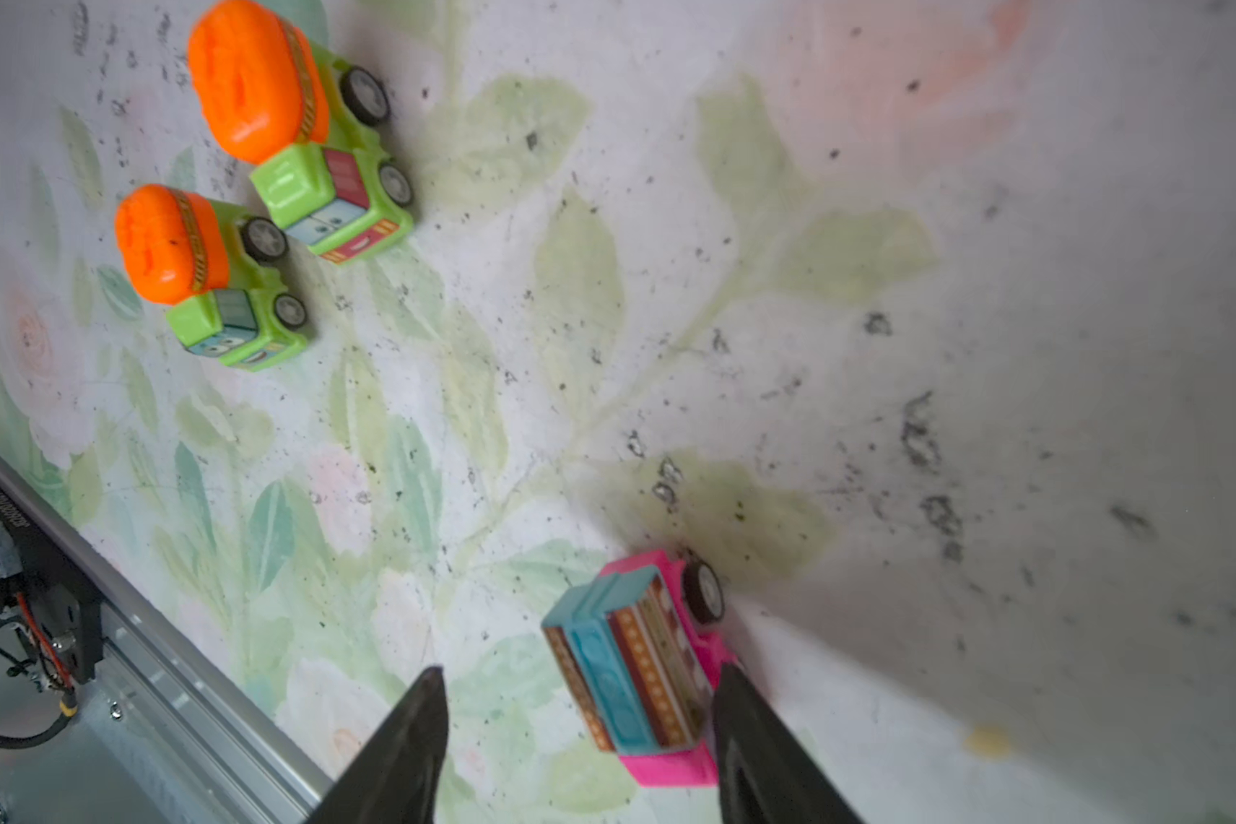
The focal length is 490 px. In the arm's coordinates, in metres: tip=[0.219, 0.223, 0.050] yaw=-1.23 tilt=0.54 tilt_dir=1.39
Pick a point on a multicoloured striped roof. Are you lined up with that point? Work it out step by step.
Multicoloured striped roof: at (639, 662)
Going straight down, the gripper lands at: (585, 678)
Gap right in the image ≈ 0.012 m
Gap up in the image ≈ 0.006 m
Image right, in the arm's axes = (cos(yaw), sin(yaw)) = (cos(-1.23), sin(-1.23)) = (0.334, -0.942)
Image up, in the arm's axes = (-sin(yaw), cos(yaw)) = (0.942, 0.334)
Move = gap right × image right + gap up × image up = 0.012 × (0.334, -0.942) + 0.006 × (0.942, 0.334) = (0.010, -0.009) m
New position = tip + move = (0.219, 0.223) + (0.010, -0.009) = (0.229, 0.214) m
Length of the move = √(0.010² + (-0.009)²) = 0.013 m
Lined up (within 0.02 m)? 0.013 < 0.02, so yes
